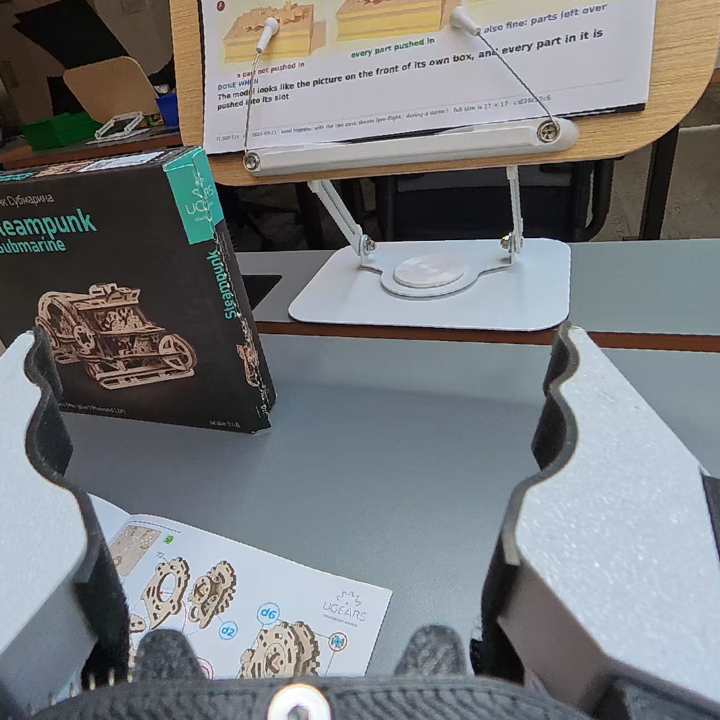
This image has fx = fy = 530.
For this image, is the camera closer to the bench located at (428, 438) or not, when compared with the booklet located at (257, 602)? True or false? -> false
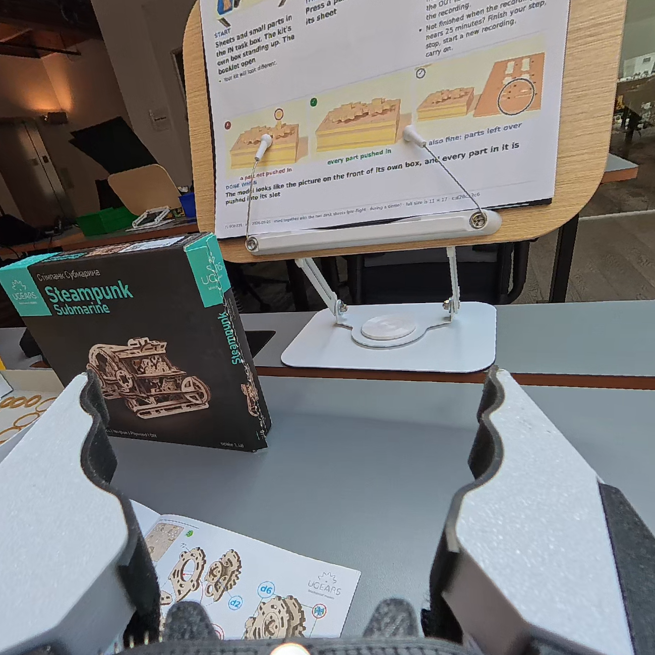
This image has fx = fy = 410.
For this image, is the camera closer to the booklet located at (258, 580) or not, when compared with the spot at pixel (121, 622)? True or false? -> false
